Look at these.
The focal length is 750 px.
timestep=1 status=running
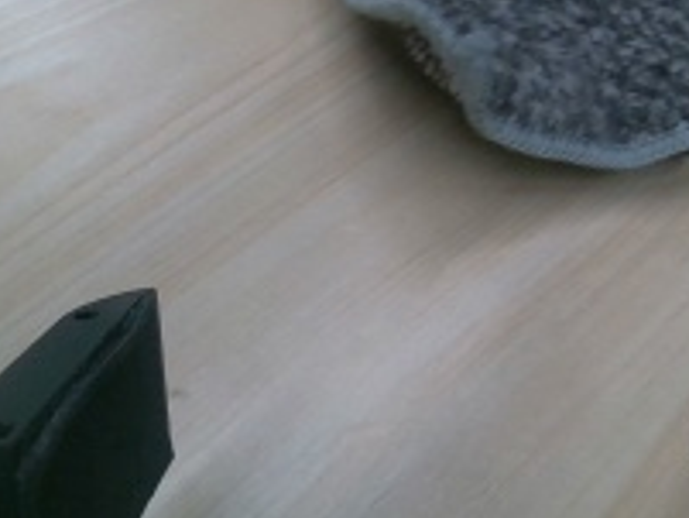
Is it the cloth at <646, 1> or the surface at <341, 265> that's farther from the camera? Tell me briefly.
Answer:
The farther one is the cloth at <646, 1>.
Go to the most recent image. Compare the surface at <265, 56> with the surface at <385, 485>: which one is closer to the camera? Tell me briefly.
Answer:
The surface at <385, 485> is the nearer one.
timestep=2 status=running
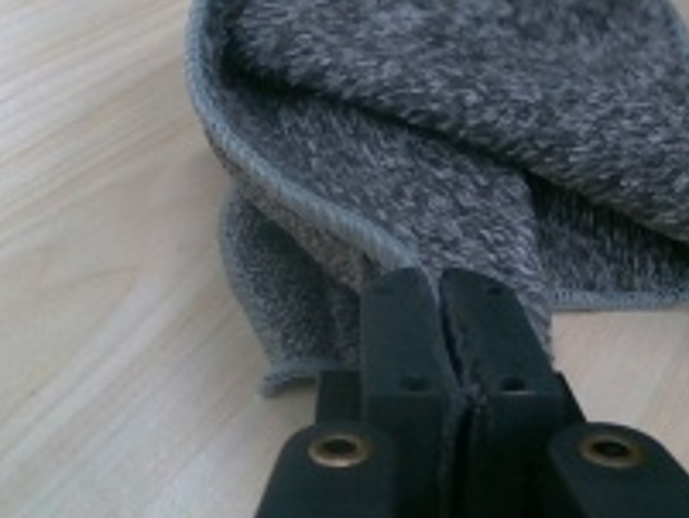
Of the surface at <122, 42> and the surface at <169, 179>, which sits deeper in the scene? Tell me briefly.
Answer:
That would be the surface at <122, 42>.
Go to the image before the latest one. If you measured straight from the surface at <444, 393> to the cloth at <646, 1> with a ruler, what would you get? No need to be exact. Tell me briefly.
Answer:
Close to 11 cm.
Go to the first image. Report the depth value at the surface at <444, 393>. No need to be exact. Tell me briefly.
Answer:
Roughly 14 cm.
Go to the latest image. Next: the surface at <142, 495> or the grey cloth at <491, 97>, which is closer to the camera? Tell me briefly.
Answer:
That's the surface at <142, 495>.
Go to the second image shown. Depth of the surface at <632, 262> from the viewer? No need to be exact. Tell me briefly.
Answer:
I'd say 22 cm.
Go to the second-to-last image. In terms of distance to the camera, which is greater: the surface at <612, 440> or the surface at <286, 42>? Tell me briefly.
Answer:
The surface at <286, 42>, it's more distant.
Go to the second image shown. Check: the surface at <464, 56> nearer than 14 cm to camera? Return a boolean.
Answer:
False
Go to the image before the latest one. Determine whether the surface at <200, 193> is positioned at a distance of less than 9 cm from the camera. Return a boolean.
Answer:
False
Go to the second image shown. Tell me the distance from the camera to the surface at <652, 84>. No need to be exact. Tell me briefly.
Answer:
Maybe 20 cm.
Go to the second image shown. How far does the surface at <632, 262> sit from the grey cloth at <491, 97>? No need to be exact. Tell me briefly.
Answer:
7 cm or so.
